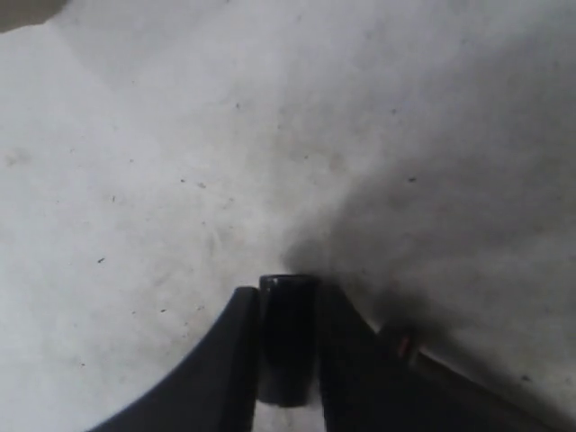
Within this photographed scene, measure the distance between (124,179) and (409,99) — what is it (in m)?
0.108

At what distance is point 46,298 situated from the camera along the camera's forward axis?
23.6cm

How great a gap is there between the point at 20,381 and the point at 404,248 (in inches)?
12.98

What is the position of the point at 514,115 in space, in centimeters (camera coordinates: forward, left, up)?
(8.8, -4.5, 1.6)

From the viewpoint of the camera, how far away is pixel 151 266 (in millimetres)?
175

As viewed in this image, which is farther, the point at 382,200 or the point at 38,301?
the point at 38,301

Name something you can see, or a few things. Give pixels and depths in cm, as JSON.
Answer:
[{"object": "short black sleeve", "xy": [288, 346], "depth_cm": 11.1}]

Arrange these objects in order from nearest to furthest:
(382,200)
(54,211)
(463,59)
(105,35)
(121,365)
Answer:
(463,59) < (382,200) < (105,35) < (54,211) < (121,365)

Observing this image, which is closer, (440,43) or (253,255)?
(440,43)

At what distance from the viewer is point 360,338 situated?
88 millimetres

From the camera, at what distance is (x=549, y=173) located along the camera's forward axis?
0.293ft

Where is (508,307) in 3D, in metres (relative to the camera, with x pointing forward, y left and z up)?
(0.106, -0.053, -0.027)

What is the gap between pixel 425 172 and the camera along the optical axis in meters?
0.102

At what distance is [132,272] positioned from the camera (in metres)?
0.184

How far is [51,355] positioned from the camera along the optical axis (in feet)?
0.877

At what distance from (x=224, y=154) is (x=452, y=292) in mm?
73

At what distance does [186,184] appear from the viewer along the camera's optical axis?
14.5 cm

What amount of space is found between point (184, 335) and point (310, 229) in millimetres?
90
